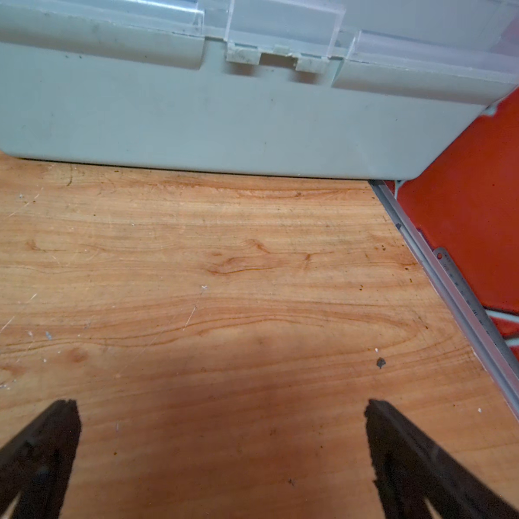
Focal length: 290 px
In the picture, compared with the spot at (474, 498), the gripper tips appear higher.
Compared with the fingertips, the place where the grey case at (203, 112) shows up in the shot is higher.
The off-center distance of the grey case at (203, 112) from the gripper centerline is 2.0 cm left.
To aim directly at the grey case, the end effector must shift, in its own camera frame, up.
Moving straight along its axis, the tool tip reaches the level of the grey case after 17.3 cm.
